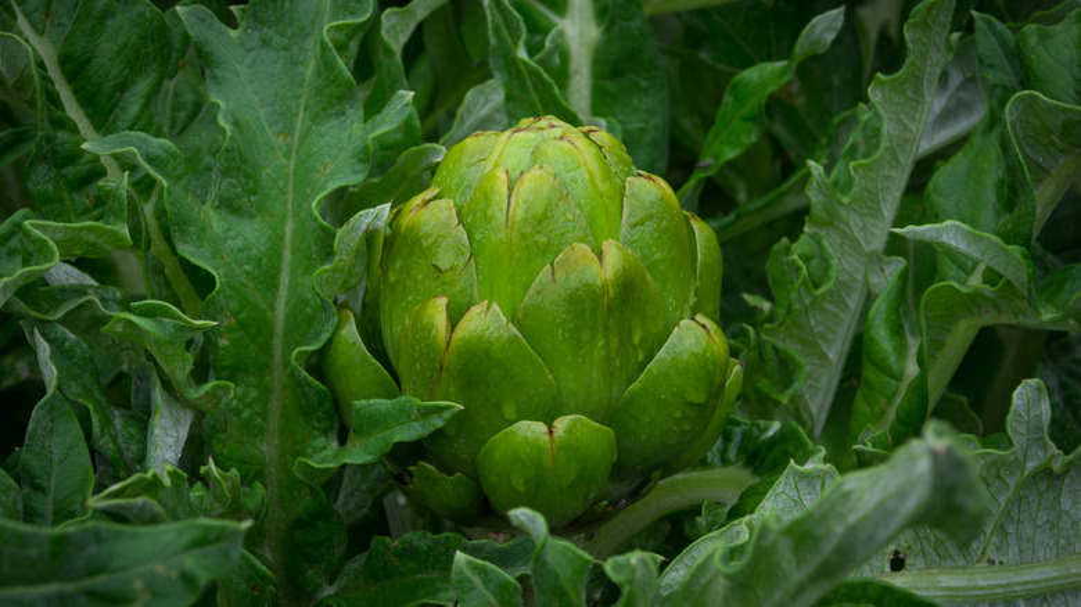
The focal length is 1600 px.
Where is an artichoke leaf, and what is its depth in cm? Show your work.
Location: (488, 387)
Opposite edges: (462, 471), (507, 322)
Size in pixels = √((507 − 462)² + (471 − 322)²) = 156 px
Physical size ≈ 3.7 cm
Distance from the camera = focal length × physical size / size in pixels = 1600 × 3.7 / 156 = 37.9 cm
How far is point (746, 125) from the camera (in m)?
0.503
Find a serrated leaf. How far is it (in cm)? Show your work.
Location: (753, 103)
Opposite edges: (679, 200), (835, 9)
Size in pixels = √((835 − 679)² + (200 − 9)²) = 247 px
Physical size ≈ 7.7 cm
Distance from the camera = focal length × physical size / size in pixels = 1600 × 7.7 / 247 = 49.9 cm
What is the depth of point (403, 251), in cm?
39.3
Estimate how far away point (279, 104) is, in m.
0.426
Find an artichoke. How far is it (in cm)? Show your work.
Location: (545, 324)
Opposite edges: (512, 129), (574, 520)
Size in pixels = √((574 − 512)² + (520 − 129)²) = 396 px
Physical size ≈ 9.5 cm
Distance from the camera = focal length × physical size / size in pixels = 1600 × 9.5 / 396 = 38.4 cm
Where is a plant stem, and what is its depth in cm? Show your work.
Location: (670, 503)
Opposite edges: (582, 545), (746, 469)
Size in pixels = √((746 − 582)² + (545 − 469)²) = 181 px
Physical size ≈ 5.0 cm
Distance from the camera = focal length × physical size / size in pixels = 1600 × 5.0 / 181 = 44.2 cm
